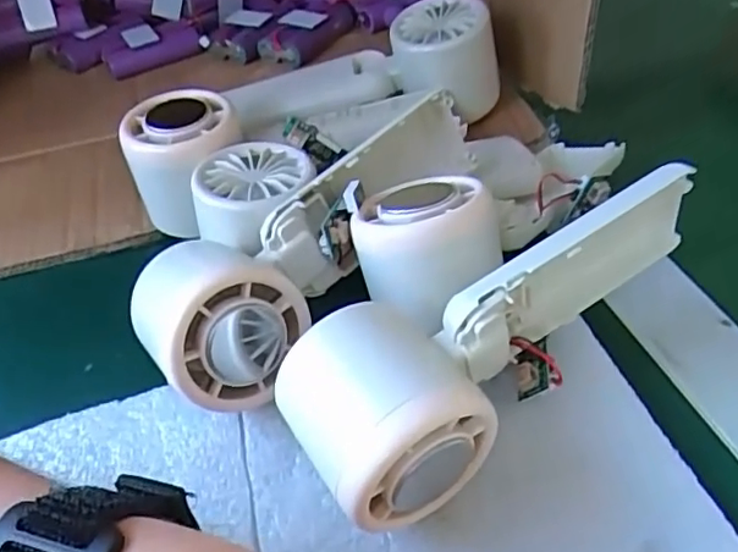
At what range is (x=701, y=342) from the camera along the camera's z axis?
0.285 meters

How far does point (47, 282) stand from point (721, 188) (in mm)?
1095

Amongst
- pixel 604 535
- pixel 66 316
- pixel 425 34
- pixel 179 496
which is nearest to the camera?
pixel 179 496

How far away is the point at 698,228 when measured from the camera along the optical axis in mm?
1191

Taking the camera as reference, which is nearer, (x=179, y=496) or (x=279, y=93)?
(x=179, y=496)

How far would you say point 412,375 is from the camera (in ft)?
0.772

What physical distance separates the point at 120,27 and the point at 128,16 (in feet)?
0.046

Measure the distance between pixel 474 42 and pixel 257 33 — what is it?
0.170 m

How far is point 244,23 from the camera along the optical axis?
0.490 m

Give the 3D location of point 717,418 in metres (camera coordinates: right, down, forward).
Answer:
(0.133, 0.054, 0.263)

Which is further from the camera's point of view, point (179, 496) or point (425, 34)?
point (425, 34)

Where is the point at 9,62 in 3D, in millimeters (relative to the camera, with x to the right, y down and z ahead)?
(-268, -158, 508)

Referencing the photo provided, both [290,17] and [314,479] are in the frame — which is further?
[290,17]

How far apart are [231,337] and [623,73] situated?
63.8 centimetres

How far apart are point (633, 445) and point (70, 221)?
29.4 cm

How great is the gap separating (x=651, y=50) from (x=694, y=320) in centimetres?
54.8

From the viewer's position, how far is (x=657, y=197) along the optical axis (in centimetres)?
24.4

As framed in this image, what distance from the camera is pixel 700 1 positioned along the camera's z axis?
2.356 ft

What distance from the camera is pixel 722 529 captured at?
0.221 metres

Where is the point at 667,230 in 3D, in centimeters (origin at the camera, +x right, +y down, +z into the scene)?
(11.5, -1.8, 26.4)

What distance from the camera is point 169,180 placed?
0.309 m

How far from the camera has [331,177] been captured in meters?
0.282

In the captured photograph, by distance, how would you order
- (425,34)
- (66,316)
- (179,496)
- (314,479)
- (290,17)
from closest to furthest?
(179,496) < (314,479) < (66,316) < (425,34) < (290,17)
